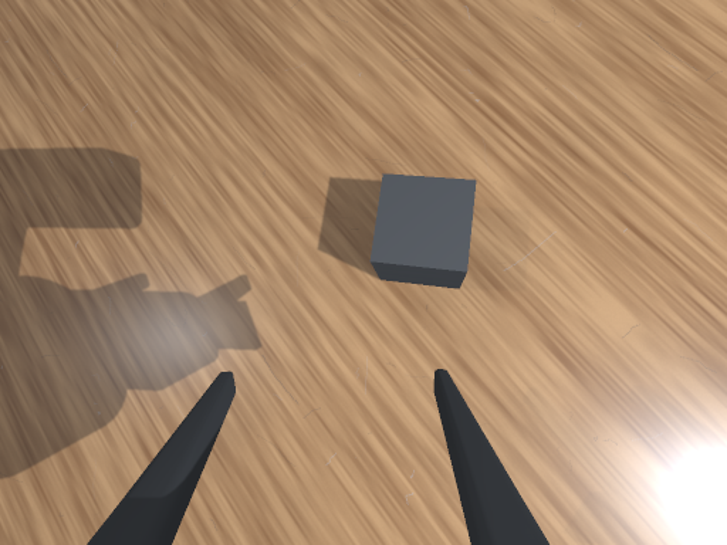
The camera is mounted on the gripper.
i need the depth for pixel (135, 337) 22.4 centimetres
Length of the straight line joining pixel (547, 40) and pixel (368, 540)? 27.1 centimetres
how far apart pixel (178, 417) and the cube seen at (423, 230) 15.7 centimetres
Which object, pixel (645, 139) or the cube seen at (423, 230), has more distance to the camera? pixel (645, 139)
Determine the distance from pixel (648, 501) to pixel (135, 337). 25.8 centimetres
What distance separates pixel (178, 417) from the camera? 21.1 centimetres
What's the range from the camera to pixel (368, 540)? 18.6 centimetres
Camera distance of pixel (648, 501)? 17.3 centimetres
